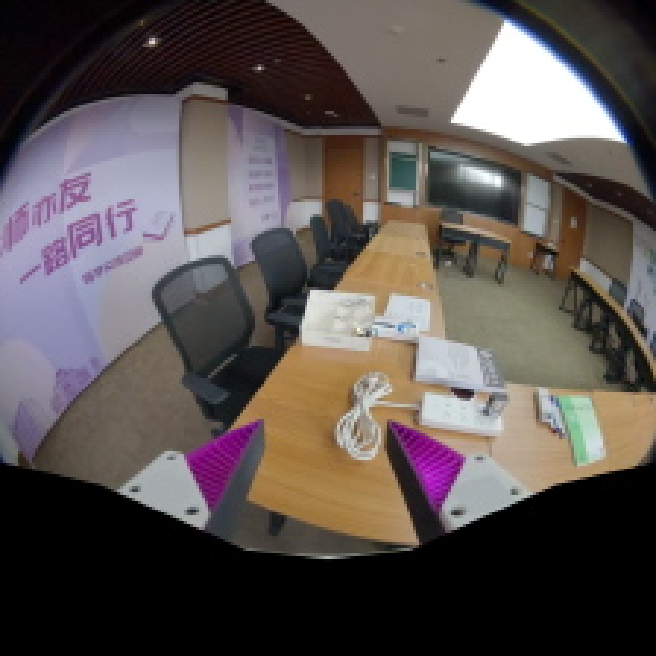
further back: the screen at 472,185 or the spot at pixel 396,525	the screen at 472,185
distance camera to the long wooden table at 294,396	0.62 meters
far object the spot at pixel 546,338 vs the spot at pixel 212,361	the spot at pixel 546,338
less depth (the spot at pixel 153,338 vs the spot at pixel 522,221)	the spot at pixel 153,338
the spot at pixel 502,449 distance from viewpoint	0.44 meters
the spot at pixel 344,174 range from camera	5.04 meters
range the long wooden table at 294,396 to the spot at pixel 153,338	2.10 meters
